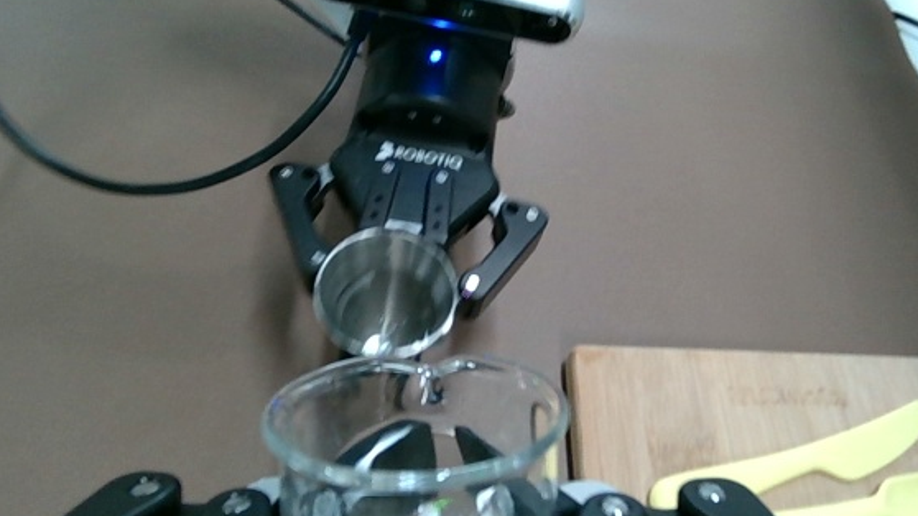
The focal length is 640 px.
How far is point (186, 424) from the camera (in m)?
0.315
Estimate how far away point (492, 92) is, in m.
0.322
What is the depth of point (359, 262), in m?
0.242
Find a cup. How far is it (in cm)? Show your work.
Position in the image: (420, 482)
Opposite edges: (282, 483), (556, 483)
Apparent size = 556 - 282 = 274 px
Physical size ≈ 4.8 cm
Distance = focal length * physical size / apparent size = 640 * 4.8 / 274 = 11.2 cm
